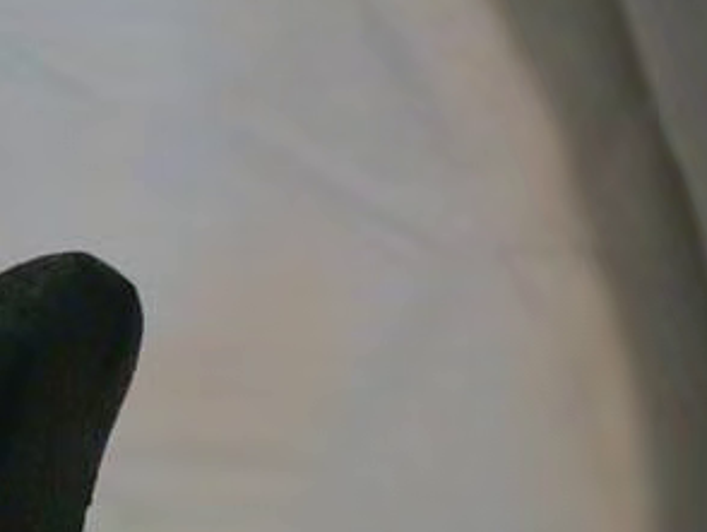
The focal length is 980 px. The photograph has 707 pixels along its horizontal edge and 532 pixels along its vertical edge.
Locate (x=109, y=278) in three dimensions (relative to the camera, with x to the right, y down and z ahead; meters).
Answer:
(-0.024, 0.001, 0.098)

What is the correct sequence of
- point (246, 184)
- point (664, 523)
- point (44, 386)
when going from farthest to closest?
point (246, 184)
point (664, 523)
point (44, 386)

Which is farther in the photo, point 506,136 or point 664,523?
point 506,136

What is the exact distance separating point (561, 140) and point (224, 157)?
10.7 centimetres

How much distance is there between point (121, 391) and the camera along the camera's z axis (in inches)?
3.95

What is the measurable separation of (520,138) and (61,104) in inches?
5.71

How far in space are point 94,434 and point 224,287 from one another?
0.604 feet

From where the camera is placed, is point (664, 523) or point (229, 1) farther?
point (229, 1)

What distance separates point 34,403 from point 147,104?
0.245m

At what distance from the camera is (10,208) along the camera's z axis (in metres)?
0.285

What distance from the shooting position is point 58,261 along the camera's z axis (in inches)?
3.80

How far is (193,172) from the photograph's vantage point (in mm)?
296

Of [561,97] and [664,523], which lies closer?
[664,523]

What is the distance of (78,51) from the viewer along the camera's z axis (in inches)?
12.68

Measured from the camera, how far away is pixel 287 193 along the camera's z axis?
295 mm

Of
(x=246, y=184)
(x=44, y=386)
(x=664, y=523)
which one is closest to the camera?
(x=44, y=386)

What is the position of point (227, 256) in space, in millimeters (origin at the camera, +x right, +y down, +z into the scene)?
(-36, -3, 280)

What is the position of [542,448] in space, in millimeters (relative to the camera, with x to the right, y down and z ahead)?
(48, 47, 256)

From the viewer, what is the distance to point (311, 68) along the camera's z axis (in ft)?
1.071

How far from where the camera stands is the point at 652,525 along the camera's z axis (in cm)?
24.9

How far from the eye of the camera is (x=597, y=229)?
0.974 feet

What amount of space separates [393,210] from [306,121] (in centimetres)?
4.3

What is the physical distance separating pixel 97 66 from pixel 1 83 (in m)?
0.030
